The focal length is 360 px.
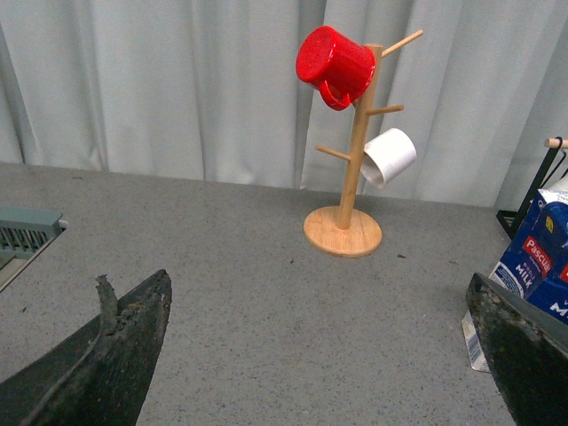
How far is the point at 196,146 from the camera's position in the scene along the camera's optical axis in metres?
0.693

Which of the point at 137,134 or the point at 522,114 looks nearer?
the point at 522,114

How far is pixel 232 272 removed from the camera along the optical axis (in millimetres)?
507

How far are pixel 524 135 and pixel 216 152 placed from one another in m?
0.576

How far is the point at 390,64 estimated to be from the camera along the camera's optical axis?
0.581 metres

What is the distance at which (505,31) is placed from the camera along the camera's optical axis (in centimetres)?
53.9

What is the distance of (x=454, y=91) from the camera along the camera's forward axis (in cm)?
59.5

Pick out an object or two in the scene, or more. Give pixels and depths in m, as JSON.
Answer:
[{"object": "milk", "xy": [531, 267], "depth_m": 0.342}]

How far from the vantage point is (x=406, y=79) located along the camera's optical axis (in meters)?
0.574

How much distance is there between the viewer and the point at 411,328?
44.2 cm

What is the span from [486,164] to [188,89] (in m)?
0.567

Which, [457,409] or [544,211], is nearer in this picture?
[544,211]

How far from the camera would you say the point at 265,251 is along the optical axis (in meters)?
0.551

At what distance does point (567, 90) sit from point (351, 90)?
43.6 centimetres

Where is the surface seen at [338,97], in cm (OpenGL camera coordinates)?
(6.8, 14.8, -43.1)

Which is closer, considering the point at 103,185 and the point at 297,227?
the point at 297,227

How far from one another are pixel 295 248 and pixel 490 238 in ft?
1.143

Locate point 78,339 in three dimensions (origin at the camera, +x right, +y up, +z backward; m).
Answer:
(-0.041, -0.024, -0.070)
